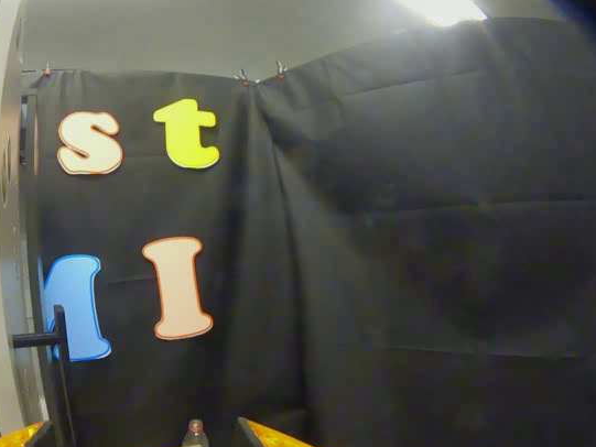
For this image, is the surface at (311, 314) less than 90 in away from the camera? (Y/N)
Y
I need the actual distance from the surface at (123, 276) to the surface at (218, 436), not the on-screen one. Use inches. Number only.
25.0
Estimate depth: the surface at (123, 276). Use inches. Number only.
33.4
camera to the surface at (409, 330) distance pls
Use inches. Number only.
33.7
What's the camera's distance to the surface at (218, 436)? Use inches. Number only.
35.4
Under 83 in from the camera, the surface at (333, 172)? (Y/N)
Y
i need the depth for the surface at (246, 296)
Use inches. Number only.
40.1
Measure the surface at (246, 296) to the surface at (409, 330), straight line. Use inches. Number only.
18.8
